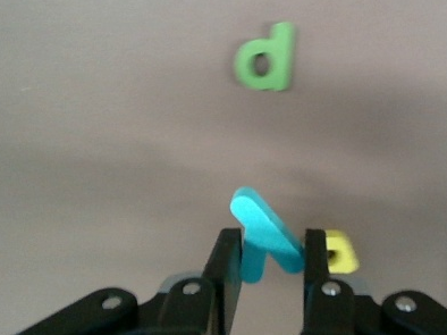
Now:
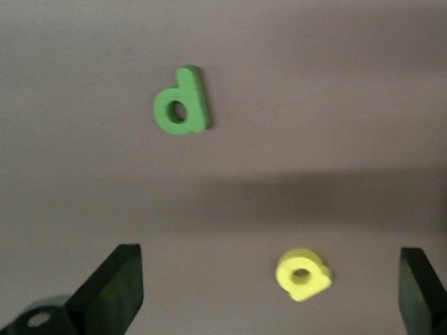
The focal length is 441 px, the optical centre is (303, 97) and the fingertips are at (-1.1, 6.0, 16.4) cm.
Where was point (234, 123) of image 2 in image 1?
[310, 91]
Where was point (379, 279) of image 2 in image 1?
[397, 280]
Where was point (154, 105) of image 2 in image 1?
[238, 53]
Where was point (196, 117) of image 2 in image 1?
[278, 75]
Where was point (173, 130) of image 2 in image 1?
[248, 83]
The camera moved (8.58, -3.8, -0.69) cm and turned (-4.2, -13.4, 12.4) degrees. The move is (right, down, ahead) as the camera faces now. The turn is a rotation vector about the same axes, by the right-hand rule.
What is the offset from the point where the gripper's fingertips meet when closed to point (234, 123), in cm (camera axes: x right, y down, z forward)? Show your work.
Same point in image 1: (310, 91)
Lens distortion: small
Corrected for the turn = (310, 91) rotated by (4.2, 13.4, -12.4) degrees = (410, 45)
Parallax in x = 410 - 234 = 176 px
Pixels from centre = 410 - 303 = 107 px
Depth = (focal length * move right - pixels from centre * move ahead) / parallax = (441 * 8.58 - 107 * (-0.69)) / 176 = (3783.78 - (-73.83)) / 176 = 3857.61 / 176 = 21.9 cm
Right of the camera = (x - centre x) * depth / focal length = (234 - 303) * 21.9 / 441 = -3.4 cm
Down from the camera = (y - centre y) * depth / focal length = (123 - 97) * 21.9 / 441 = 1.3 cm
From the fingertips = (right, down, depth) - fingertips = (-3.4, 1.3, 21.9) - (-1.1, 6.0, 16.4) = (-2.3, -4.7, 5.5) cm
If I closed now, would that point be between the fingertips? no
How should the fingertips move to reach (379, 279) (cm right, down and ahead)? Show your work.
Same point in image 1: (397, 280)
Lens distortion: small
Corrected for the turn = (397, 280) rotated by (4.2, 13.4, -12.4) degrees = (545, 221)
Parallax in x = 545 - 379 = 166 px
Pixels from centre = 545 - 303 = 242 px
Depth = (focal length * move right - pixels from centre * move ahead) / parallax = (441 * 8.58 - 242 * (-0.69)) / 166 = (3783.78 - (-166.98)) / 166 = 3950.76 / 166 = 23.8 cm
Right of the camera = (x - centre x) * depth / focal length = (379 - 303) * 23.8 / 441 = 4.1 cm
Down from the camera = (y - centre y) * depth / focal length = (279 - 97) * 23.8 / 441 = 9.8 cm
From the fingertips = (right, down, depth) - fingertips = (4.1, 9.8, 23.8) - (-1.1, 6.0, 16.4) = (5.2, 3.8, 7.4) cm
If I closed now, would that point be between the fingertips? no
